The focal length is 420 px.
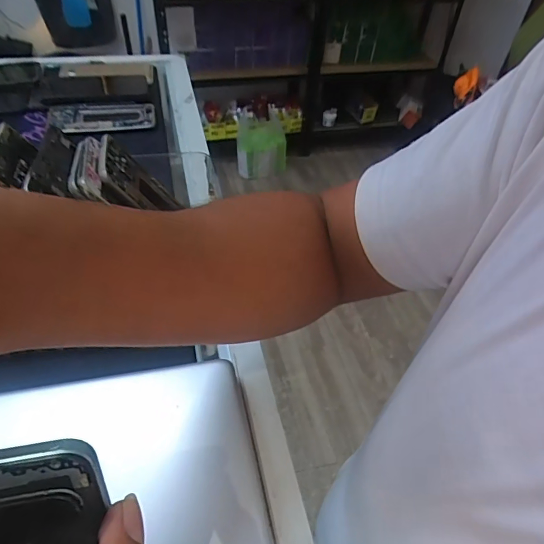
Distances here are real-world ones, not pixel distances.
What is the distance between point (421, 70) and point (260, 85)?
0.870 m

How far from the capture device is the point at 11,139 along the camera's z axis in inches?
13.38

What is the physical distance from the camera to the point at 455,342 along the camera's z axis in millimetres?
214

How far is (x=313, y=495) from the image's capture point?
1243 mm

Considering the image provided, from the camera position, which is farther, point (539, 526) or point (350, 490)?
point (350, 490)

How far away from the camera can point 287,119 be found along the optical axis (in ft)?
7.953

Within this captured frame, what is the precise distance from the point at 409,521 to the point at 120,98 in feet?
2.213

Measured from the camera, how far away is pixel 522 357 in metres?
0.173

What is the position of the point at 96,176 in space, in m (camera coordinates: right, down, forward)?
(-0.134, -0.072, 0.330)

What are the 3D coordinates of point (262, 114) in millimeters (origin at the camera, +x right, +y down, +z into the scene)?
(-50, -830, 2325)

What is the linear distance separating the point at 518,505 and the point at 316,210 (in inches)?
8.22

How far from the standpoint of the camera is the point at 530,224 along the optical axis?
19.7cm

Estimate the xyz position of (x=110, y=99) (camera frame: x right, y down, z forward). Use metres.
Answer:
(-0.245, -0.259, 0.663)

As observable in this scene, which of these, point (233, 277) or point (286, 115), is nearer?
point (233, 277)

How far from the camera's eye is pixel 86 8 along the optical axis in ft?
6.124

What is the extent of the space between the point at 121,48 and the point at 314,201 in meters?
2.097

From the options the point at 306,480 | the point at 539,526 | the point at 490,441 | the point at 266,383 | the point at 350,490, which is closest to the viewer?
the point at 539,526

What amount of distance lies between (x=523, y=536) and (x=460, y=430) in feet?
0.153

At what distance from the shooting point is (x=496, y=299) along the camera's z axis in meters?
0.196

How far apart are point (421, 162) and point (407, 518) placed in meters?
0.203

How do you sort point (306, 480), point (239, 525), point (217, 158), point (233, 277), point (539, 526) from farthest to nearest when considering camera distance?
point (217, 158) > point (306, 480) > point (239, 525) > point (233, 277) > point (539, 526)

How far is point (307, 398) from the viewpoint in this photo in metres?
1.513

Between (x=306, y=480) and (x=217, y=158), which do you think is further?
(x=217, y=158)
